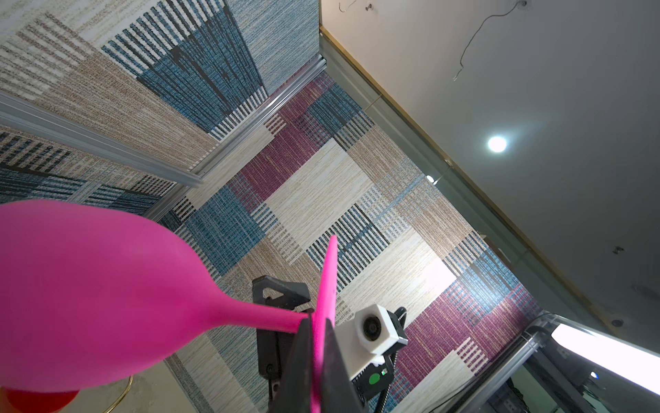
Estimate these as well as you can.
**How much is the distance from the surface at 308,182 to the surface at 522,32? Use meters. No need to be exact.**
1.44 m

**What is the depth value of the surface at 169,214? Use meters. No need to be exact.**
0.80 m

**In this picture, how far from the camera is the surface at 571,125? Use meters. No need to be exact.**
1.34 m

**Tell me the distance from the viewpoint to the surface at 570,48. Use meters. No need to be exact.**
1.12 m

**i need the depth for the surface at 397,392
Use meters. No need to be exact.**
0.69 m

**Range to the surface at 522,32? Use meters. No need to be exact.**
1.23 m

